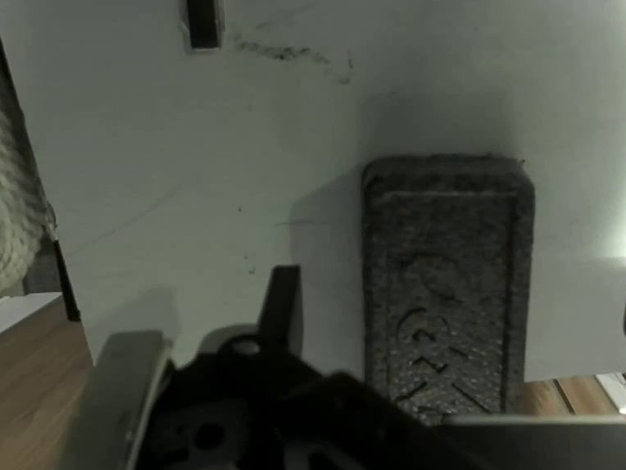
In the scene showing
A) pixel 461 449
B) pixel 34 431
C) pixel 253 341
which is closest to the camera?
pixel 461 449

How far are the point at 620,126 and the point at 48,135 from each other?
194 millimetres

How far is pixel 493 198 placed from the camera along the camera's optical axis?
16.5 cm

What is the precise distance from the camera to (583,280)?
0.20 m

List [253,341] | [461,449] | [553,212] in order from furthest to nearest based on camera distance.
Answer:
[553,212], [253,341], [461,449]

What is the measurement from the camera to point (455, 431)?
91 mm

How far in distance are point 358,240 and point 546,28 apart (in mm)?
92

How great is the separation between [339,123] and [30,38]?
0.11m

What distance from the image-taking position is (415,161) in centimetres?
18.6

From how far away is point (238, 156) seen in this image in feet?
0.68

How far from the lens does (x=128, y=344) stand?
0.12 m

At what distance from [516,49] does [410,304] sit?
0.09 metres

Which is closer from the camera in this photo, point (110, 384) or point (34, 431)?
point (110, 384)

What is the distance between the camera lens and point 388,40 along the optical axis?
0.19 metres

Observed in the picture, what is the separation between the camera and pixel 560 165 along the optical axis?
7.54 inches

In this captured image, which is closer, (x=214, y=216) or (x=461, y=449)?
(x=461, y=449)

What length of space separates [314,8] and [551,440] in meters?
0.15

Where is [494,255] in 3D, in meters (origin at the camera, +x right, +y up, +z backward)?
(0.052, -0.006, -0.169)

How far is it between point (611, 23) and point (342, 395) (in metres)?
0.15

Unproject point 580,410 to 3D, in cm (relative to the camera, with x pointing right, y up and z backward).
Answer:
(30.2, -19.9, -66.2)

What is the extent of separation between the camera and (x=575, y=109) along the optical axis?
0.19m

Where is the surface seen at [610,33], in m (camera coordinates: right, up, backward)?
(0.092, 0.062, -0.178)

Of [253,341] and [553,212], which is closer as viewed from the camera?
[253,341]
